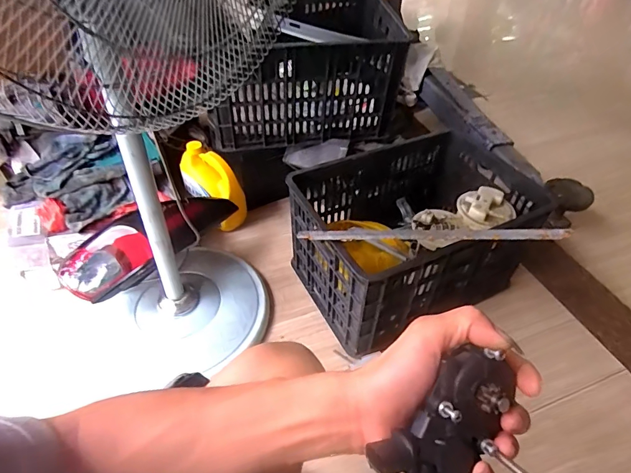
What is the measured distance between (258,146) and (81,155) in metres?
0.431

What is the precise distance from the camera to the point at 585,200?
1075mm

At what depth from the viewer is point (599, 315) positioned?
96.6 centimetres

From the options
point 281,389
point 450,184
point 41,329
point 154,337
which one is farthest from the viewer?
point 450,184

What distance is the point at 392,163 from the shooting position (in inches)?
40.99

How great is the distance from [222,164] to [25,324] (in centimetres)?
62.4

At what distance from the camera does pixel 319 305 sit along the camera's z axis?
954 millimetres

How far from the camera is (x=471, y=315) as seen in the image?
266 millimetres

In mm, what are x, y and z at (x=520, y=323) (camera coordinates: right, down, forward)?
(474, 202, 939)

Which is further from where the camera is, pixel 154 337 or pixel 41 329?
pixel 41 329

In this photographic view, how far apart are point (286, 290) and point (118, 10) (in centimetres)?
69.1

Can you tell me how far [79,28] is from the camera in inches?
11.70

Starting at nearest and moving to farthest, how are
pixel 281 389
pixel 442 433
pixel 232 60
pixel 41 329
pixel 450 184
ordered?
pixel 442 433, pixel 281 389, pixel 232 60, pixel 41 329, pixel 450 184

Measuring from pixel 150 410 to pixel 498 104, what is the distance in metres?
1.903

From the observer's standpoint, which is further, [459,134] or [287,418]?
[459,134]

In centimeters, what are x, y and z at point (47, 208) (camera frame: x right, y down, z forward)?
(-61.1, -6.5, 92.7)

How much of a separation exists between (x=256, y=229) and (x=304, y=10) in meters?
0.678

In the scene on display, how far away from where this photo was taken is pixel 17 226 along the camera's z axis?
0.907 meters

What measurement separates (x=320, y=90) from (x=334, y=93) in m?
0.038

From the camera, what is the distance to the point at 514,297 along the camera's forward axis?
1001mm

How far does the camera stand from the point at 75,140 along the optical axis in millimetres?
998

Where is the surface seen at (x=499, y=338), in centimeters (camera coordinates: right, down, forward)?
(11.7, 6.5, 26.0)

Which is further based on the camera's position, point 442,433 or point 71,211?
point 71,211
